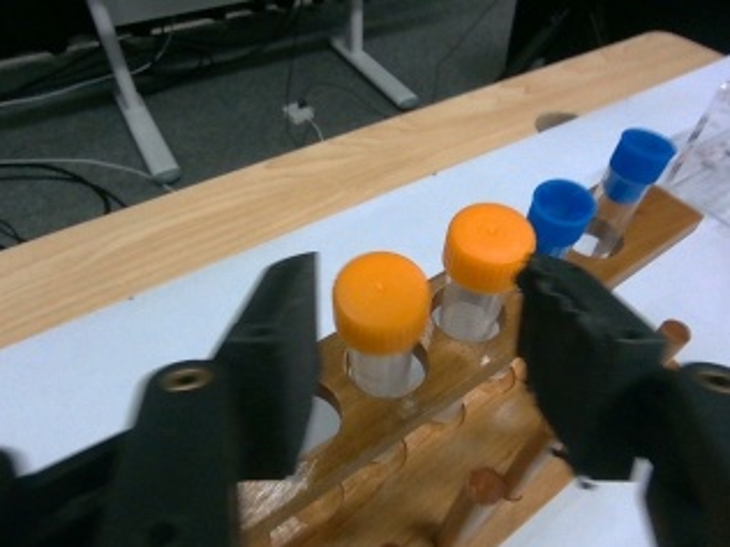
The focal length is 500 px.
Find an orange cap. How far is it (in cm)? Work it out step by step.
Location: (382, 298)
Endpoints: (381, 252), (381, 354)
Size in pixels = 354 - 252 = 102 px
Actual size ≈ 2.2 cm
Depth = focal length × actual size / size in pixels = 500 × 2.2 / 102 = 10.8 cm
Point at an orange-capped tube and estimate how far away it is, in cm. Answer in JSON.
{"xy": [490, 243], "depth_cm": 11.6}
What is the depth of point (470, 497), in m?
0.129
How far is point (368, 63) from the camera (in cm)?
163.5
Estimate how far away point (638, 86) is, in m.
0.463
